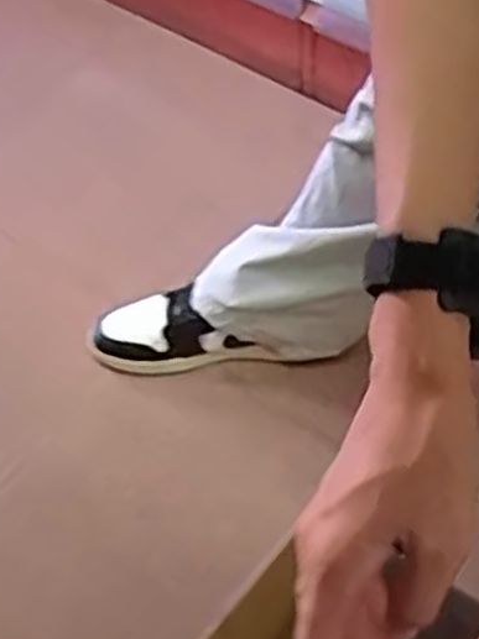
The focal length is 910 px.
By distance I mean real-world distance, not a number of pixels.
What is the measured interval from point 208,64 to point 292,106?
0.164 meters

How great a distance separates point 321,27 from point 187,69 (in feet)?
0.965

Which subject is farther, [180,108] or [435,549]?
[180,108]

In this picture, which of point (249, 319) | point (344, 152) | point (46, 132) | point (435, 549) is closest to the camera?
point (435, 549)

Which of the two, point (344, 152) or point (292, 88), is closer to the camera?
point (344, 152)

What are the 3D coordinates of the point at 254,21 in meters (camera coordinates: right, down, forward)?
(0.025, -0.448, 1.393)

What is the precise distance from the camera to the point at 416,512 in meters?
0.357

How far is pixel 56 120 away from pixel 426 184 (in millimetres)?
1180

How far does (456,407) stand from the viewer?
365mm

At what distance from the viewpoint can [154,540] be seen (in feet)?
3.013

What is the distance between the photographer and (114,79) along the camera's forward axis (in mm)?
1458

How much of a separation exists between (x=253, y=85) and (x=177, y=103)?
13.1 centimetres

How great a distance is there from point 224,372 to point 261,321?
0.096 m

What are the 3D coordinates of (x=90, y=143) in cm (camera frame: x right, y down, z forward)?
(-22.3, -26.8, 144.3)

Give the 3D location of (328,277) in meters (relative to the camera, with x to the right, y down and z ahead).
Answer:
(0.086, -0.040, 0.870)

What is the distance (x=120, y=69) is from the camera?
146.1 cm

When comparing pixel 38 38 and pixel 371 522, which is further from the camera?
pixel 38 38

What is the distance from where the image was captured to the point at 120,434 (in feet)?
3.236

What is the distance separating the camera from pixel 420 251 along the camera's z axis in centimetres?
37.0

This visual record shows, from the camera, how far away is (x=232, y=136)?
1.373 meters

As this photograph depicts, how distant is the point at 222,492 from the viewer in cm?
94.1

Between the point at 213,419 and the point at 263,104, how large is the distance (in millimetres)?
556

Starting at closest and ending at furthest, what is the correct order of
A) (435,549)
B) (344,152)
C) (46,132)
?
(435,549)
(344,152)
(46,132)
